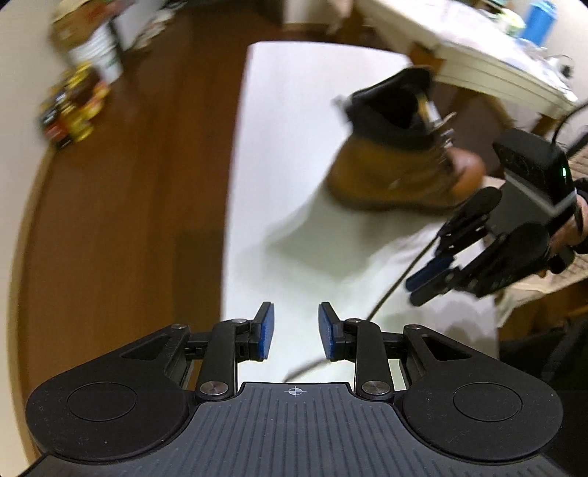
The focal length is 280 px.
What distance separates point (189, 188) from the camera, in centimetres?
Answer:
Roughly 113 cm from the viewpoint.
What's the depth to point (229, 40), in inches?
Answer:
About 65 in.
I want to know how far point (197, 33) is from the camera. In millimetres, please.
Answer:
It's about 1701 mm away.
